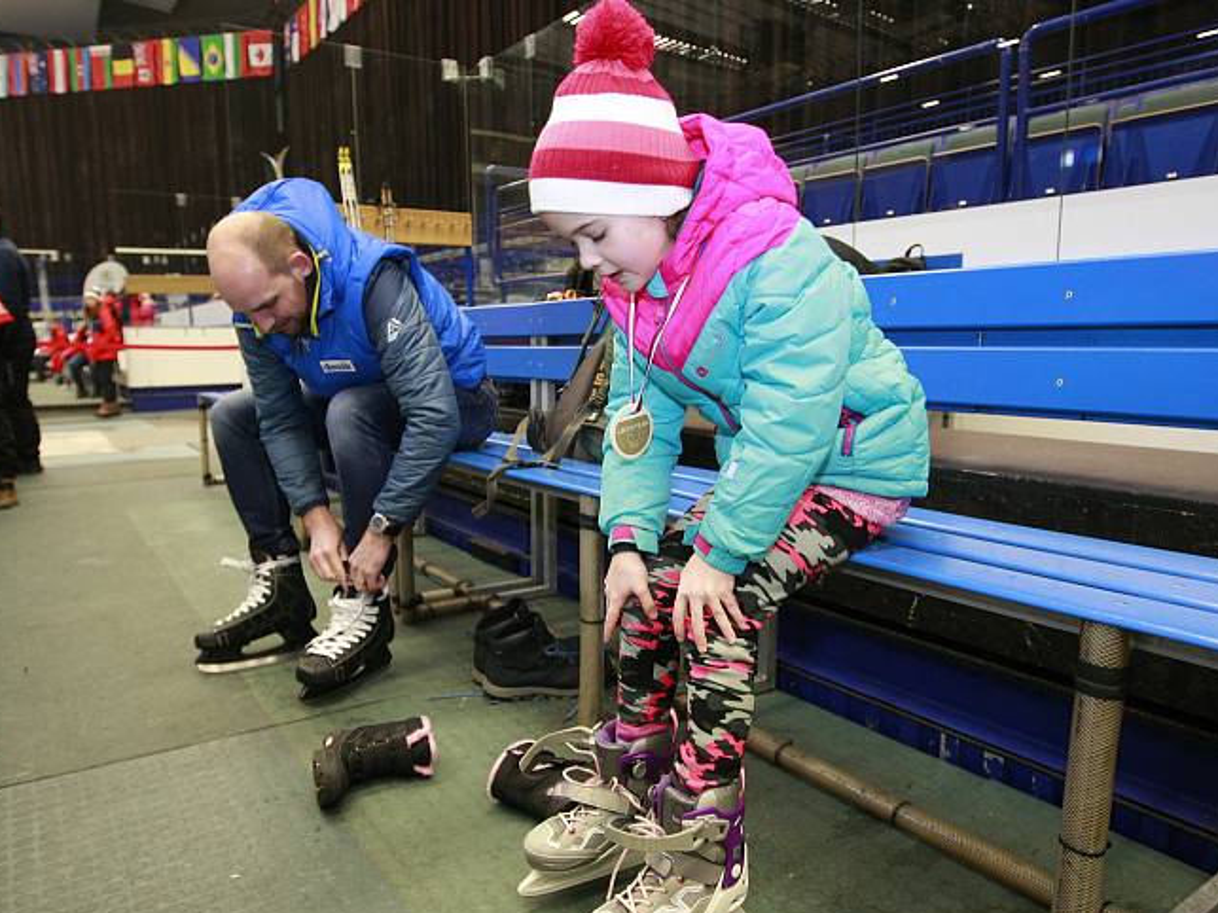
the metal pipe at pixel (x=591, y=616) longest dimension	0.38 m
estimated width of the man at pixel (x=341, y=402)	0.53 m
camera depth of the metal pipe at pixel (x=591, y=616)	1.73 m
